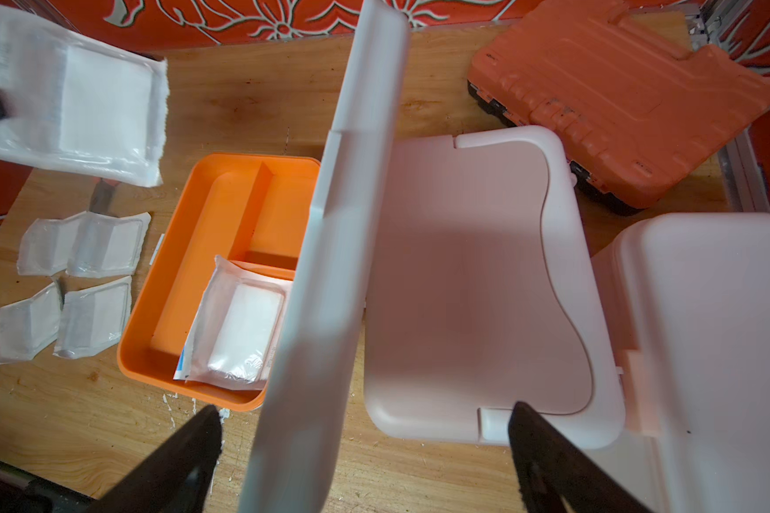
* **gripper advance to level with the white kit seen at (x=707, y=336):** 3 in
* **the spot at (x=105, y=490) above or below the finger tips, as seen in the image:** Below
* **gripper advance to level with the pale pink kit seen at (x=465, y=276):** 4 in
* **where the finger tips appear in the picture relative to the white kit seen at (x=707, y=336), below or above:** Below
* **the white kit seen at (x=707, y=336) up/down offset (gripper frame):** 1 in down
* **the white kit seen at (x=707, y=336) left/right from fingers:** 8 in right
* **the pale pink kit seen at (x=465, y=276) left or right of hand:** Right
